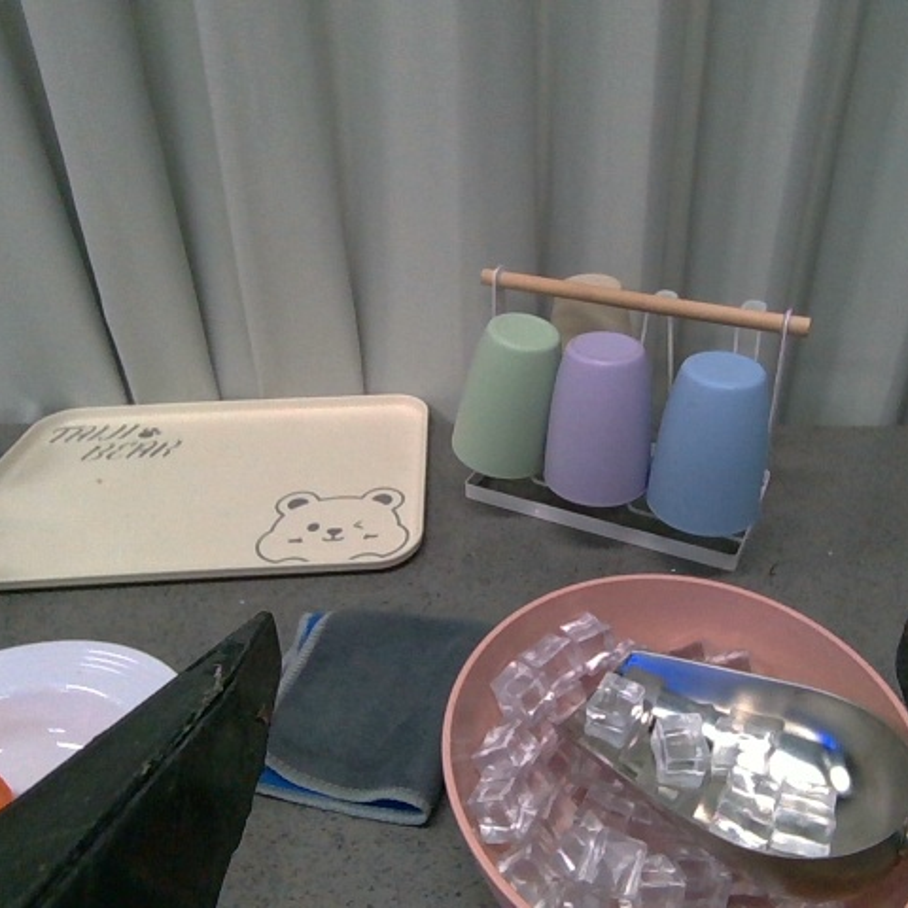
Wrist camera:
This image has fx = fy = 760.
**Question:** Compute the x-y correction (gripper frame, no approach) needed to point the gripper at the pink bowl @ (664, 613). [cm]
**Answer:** To center the pink bowl @ (664, 613) on the tool axis, the gripper moves 7.2 centimetres right and 19.9 centimetres down.

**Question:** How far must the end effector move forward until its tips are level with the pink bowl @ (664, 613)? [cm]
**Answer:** 22.9 centimetres forward.

